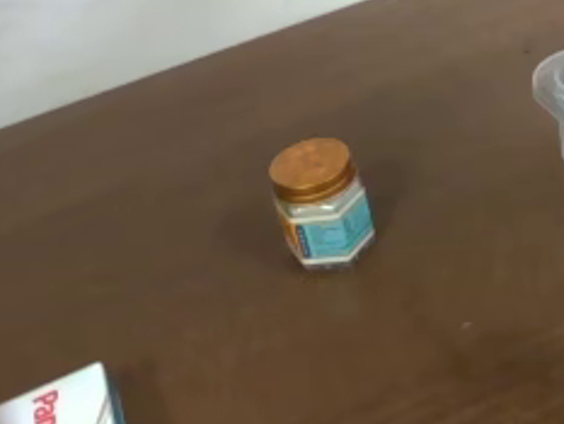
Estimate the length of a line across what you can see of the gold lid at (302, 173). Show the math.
Physical span ≈ 3.7 cm
Opposite edges: (275, 184), (350, 156)
Apparent span = sqrt((350 - 275)^2 + (184 - 156)^2) = 80 px
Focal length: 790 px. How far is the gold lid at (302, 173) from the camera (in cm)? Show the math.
Depth = focal length * physical span / apparent span = 790 * 3.7 / 80 = 36.5 cm
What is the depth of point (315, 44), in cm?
58.7
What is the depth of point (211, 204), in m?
0.451
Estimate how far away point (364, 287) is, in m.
0.365
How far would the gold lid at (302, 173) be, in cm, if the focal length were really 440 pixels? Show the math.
Depth = focal length * physical span / apparent span = 440 * 3.7 / 80 = 20.4 cm
